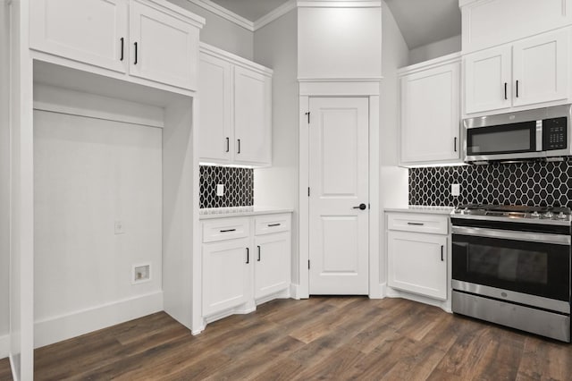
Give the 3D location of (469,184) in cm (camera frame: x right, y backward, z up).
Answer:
(196, -347, 6)

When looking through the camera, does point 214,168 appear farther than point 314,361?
Yes

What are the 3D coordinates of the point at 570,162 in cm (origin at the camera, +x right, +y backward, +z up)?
(256, -292, 25)

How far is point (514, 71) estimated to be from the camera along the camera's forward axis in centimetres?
283

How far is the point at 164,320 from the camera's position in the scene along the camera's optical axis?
280cm

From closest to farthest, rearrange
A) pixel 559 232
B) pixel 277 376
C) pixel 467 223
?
pixel 277 376, pixel 559 232, pixel 467 223

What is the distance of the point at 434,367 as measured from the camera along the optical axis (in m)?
2.09

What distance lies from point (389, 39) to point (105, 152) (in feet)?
10.1

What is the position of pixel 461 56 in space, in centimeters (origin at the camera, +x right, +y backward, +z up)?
(171, -316, 130)

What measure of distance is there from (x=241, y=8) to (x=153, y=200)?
93.4 inches

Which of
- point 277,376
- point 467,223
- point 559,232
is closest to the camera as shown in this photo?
point 277,376

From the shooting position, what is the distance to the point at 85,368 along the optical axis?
2.06 metres

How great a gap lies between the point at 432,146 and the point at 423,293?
1500 mm

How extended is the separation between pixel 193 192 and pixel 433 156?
95.6 inches

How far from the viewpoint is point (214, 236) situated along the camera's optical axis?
108 inches

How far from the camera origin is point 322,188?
342 centimetres

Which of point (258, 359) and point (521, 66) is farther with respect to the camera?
point (521, 66)

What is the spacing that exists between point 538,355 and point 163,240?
121 inches

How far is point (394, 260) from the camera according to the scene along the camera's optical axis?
135 inches

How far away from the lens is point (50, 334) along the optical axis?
2.37 m

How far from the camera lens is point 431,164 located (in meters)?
3.44

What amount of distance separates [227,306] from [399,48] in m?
3.33
